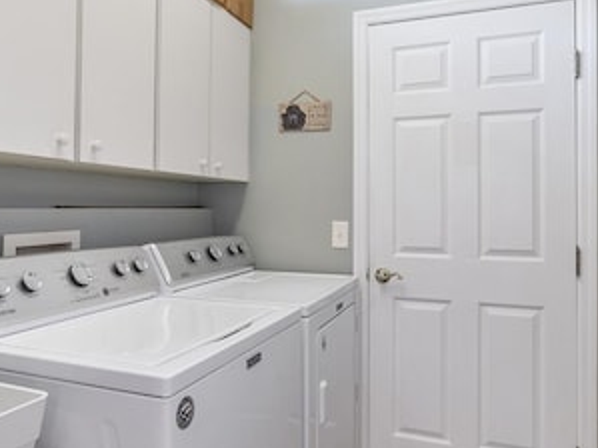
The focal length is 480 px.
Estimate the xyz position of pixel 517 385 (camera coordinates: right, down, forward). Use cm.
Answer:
(92, 68, 206)

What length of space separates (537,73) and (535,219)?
61 cm

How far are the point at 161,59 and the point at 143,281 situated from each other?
84 centimetres

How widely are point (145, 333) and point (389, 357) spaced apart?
4.34 ft

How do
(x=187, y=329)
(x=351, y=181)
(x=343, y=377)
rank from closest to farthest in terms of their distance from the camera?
(x=187, y=329) < (x=343, y=377) < (x=351, y=181)

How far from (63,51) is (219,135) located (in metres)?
0.89

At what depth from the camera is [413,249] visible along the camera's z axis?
220cm

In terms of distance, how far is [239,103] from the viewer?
93.1 inches

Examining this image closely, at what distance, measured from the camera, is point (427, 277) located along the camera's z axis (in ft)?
7.12

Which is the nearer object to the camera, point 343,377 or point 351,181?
point 343,377

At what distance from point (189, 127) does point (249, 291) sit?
28.6 inches

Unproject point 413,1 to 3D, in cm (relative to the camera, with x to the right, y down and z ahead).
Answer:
(52, -103, 220)

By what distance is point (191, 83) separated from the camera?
6.52ft

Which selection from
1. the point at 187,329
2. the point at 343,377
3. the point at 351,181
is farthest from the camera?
the point at 351,181

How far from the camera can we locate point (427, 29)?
2158 mm

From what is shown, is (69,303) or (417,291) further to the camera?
(417,291)

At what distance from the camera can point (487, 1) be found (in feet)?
6.77

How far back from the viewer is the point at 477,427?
211 centimetres

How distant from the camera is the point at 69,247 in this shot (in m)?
1.74

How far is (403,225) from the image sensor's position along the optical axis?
7.25 feet

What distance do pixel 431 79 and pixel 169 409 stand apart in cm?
181

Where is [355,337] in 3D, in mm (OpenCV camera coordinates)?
(240, 490, 2118)

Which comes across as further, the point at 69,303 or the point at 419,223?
the point at 419,223
